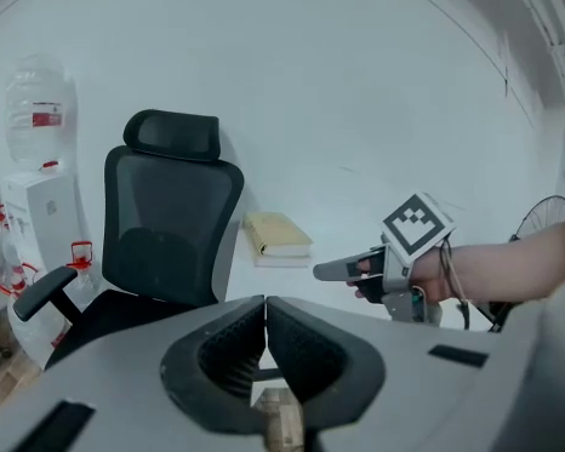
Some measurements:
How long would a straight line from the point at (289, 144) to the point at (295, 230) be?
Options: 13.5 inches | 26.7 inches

13.5 inches

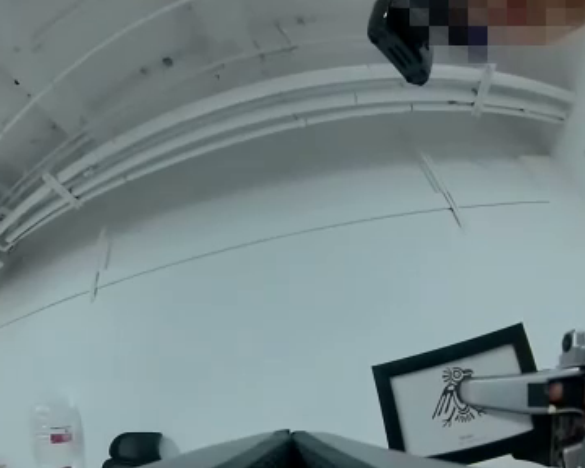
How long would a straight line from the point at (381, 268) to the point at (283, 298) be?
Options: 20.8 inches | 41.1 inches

20.8 inches

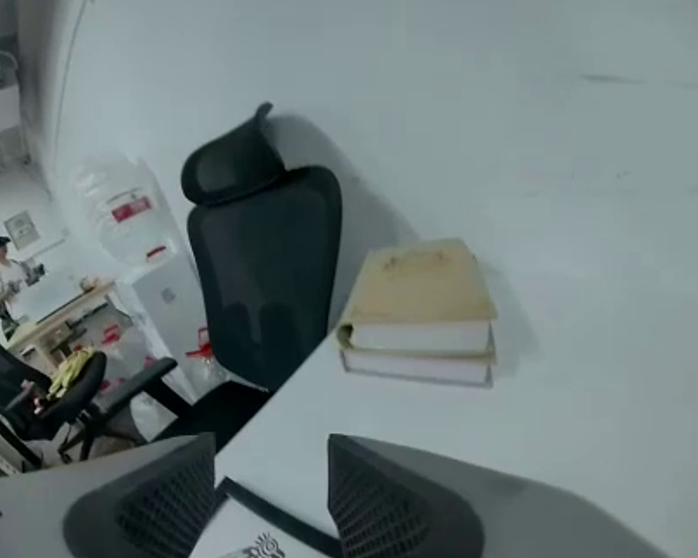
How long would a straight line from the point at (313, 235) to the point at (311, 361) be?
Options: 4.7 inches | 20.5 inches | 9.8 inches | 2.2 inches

9.8 inches

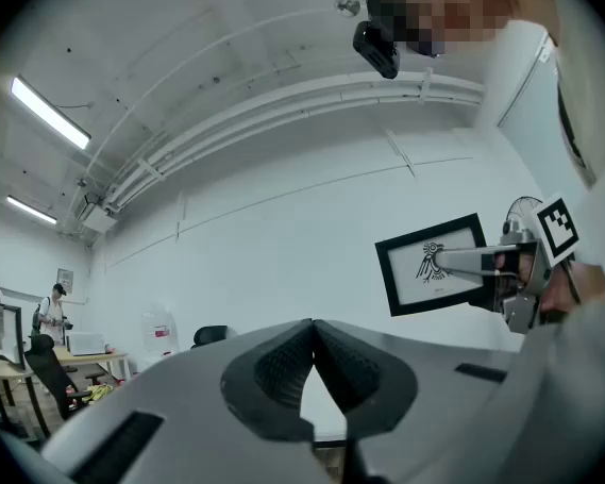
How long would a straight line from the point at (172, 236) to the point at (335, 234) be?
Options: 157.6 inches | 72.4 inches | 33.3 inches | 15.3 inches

72.4 inches

